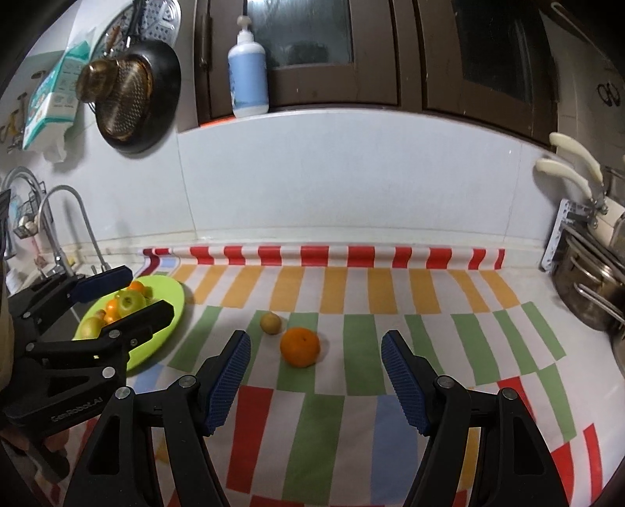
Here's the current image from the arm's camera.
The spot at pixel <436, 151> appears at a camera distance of 30 cm.
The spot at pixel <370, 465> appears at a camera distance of 15 cm.
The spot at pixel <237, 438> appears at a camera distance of 17 cm.
